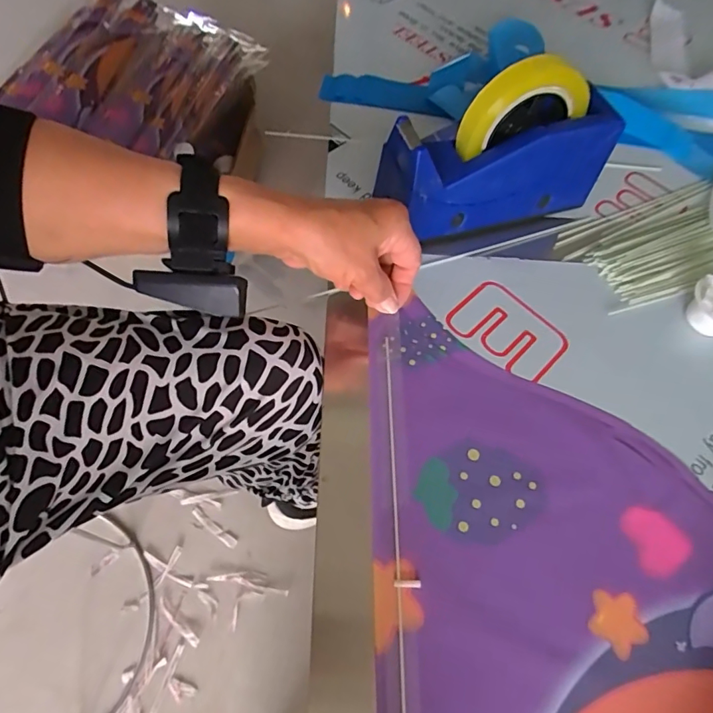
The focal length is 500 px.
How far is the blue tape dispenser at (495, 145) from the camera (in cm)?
43.7
